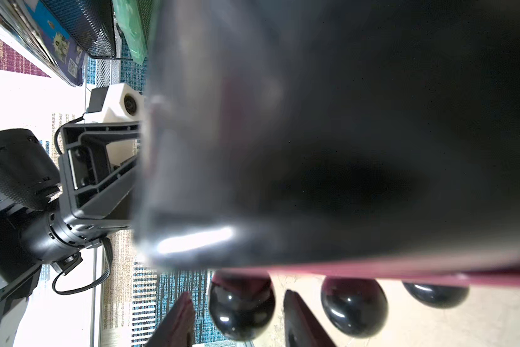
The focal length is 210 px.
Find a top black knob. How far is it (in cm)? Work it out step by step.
Pixel: (242, 310)
Edge pixels: (208, 304), (274, 311)
Span in the image = √((274 − 208)² + (311 − 304)²) = 66 px
Physical span ≈ 2.8 cm
Distance = focal length × physical span / span in the image = 210 × 2.8 / 66 = 8.9 cm
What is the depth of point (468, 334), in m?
0.14
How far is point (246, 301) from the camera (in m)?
0.09
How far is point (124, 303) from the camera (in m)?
0.58
